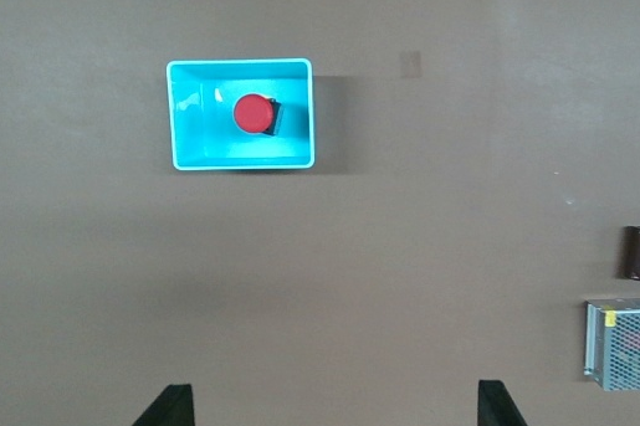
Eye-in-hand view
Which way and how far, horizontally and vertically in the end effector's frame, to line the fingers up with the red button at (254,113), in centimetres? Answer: left: 10 cm; up: 13 cm
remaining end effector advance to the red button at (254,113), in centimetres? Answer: 32 cm
